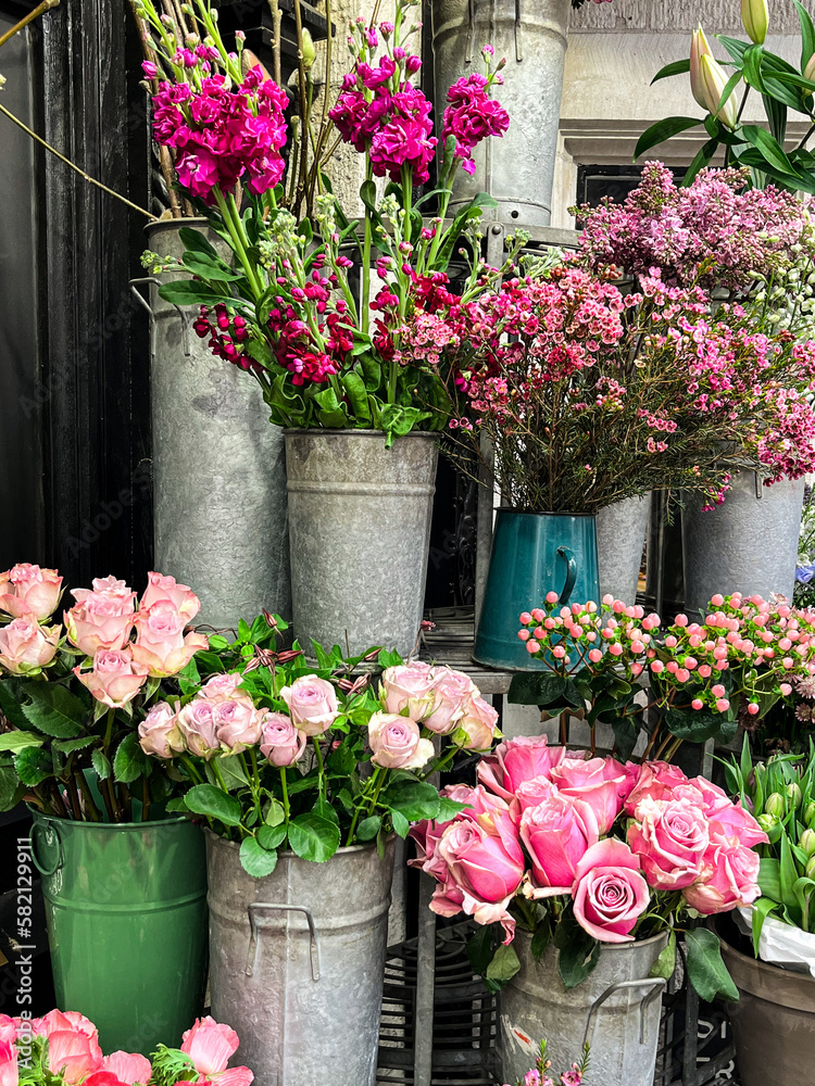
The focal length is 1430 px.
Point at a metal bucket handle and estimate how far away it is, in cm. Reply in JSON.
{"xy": [283, 909], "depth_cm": 141.8}
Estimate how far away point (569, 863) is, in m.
1.388
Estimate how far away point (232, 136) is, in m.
1.405
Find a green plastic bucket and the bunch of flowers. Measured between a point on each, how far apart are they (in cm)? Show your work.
Green plastic bucket: at (125, 924), depth: about 147.0 cm
Bunch of flowers: at (312, 745), depth: about 144.1 cm
Gap in the image plane: about 27.0 cm
Depth gap = 147.0 - 144.1 = 2.9 cm
Distance = sqrt(gap in the image plane^2 + depth gap^2) = sqrt(27.0^2 + 2.9^2) = 27.2 cm
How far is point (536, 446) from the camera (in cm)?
159.8
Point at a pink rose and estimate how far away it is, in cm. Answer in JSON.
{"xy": [484, 867], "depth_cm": 138.7}
